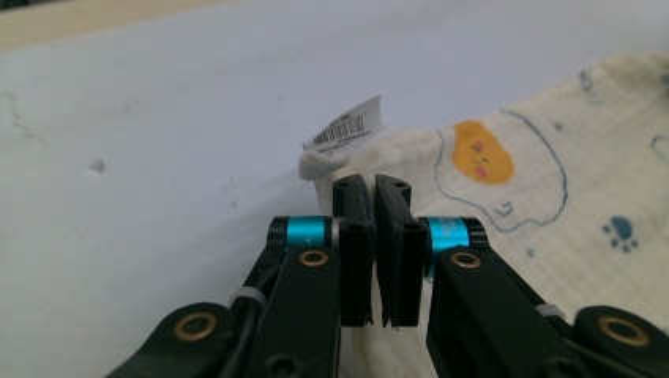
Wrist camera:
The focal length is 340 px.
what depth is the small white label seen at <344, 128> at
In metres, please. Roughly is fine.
About 0.13 metres from the camera.
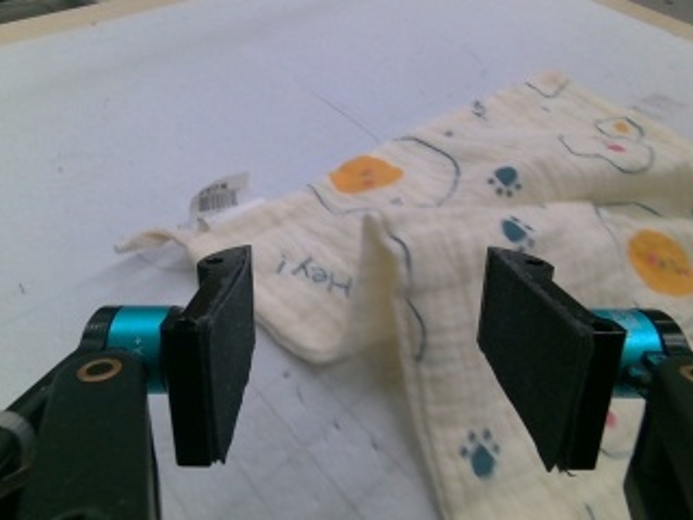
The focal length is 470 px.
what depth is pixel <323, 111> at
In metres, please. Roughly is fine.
About 0.28 metres from the camera.
